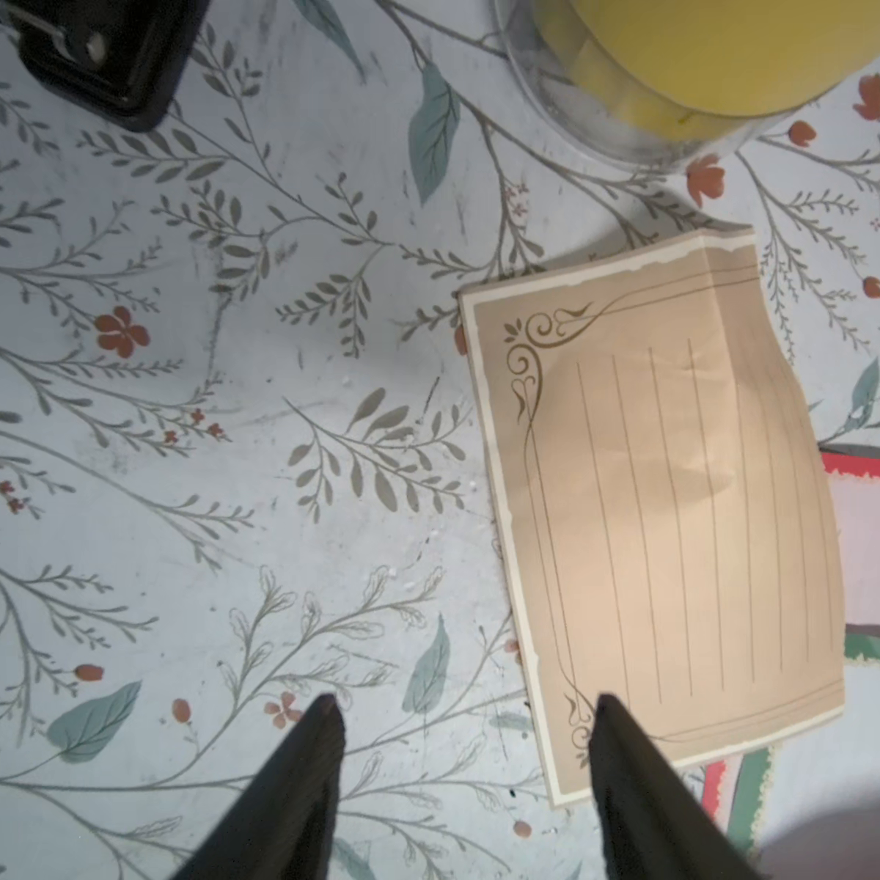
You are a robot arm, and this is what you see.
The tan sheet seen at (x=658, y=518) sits 11 cm from the gripper's fingertips.
